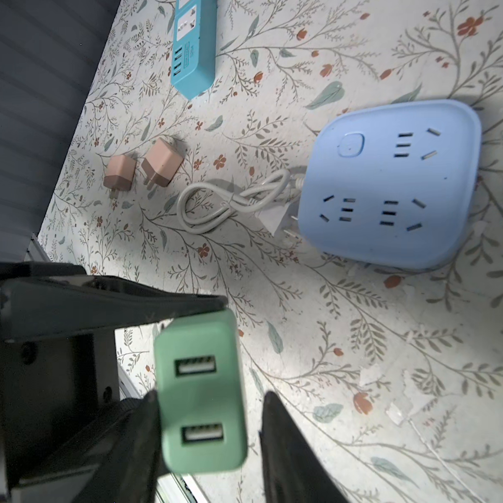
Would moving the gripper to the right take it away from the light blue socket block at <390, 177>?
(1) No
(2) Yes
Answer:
1
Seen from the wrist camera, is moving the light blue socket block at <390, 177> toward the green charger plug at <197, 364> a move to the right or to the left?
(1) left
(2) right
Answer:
1
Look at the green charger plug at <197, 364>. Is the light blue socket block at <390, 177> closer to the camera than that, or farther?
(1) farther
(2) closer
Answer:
1
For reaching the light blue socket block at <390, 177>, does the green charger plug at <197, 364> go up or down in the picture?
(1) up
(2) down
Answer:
1
